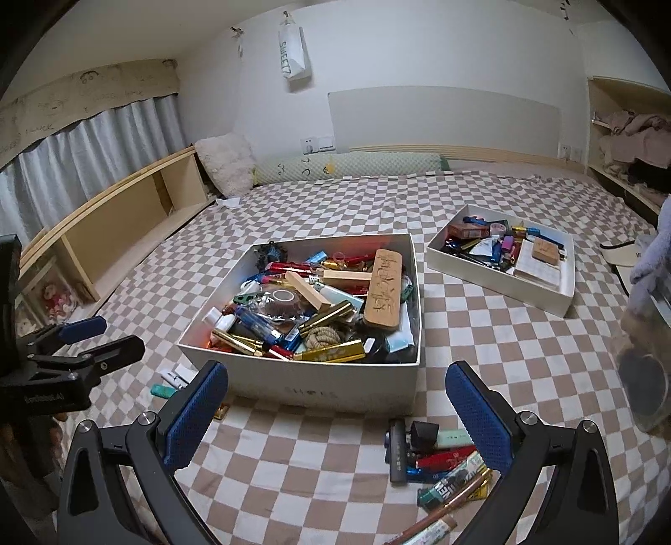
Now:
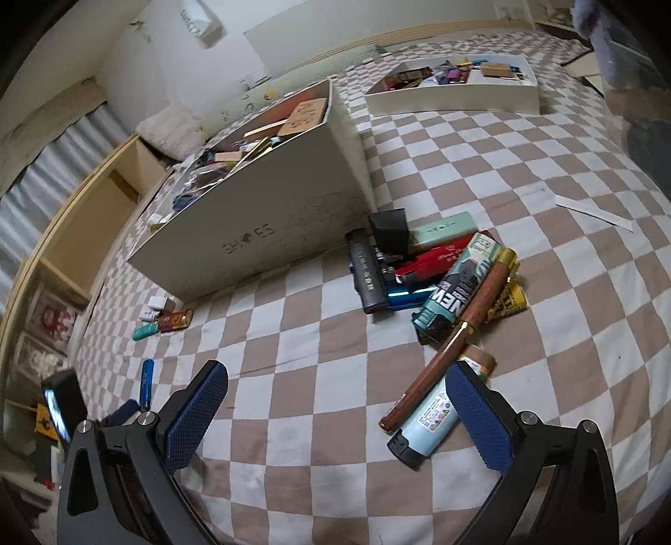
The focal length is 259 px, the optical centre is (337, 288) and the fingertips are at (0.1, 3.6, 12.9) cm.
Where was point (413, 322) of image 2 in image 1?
[418, 496]
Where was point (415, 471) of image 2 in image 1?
out of view
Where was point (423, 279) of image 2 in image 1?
[432, 470]
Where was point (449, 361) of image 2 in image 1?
[432, 521]
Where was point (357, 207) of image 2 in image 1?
[404, 403]
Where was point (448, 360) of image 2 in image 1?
[431, 521]
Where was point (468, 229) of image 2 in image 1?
[471, 443]
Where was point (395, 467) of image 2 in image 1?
out of view
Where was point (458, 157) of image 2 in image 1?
[485, 360]
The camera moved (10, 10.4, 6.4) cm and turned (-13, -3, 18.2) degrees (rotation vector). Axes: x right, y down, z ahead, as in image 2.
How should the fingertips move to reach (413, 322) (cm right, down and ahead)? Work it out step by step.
Match in image 1: (418, 496)
Lens distortion: too large to triangulate
Depth ≈ 15.1 cm
Right of the camera ≈ 4.6 cm
Down from the camera ≈ 2.1 cm
Offset = (right, down, depth) − fingertips = (4.6, 2.1, 15.1) − (0.1, 3.6, 12.9) = (4.5, -1.5, 2.2) cm
Would closing now pinch that exact spot? no
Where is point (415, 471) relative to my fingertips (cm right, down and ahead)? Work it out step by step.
Match in image 1: out of view, so can't triangulate
Depth ≈ 11.3 cm
Right of the camera ≈ 4.4 cm
Down from the camera ≈ 10.2 cm
Offset = (right, down, depth) − fingertips = (4.4, 10.2, 11.3) − (0.1, 3.6, 12.9) = (4.3, 6.6, -1.6) cm
Would closing now pinch that exact spot? no
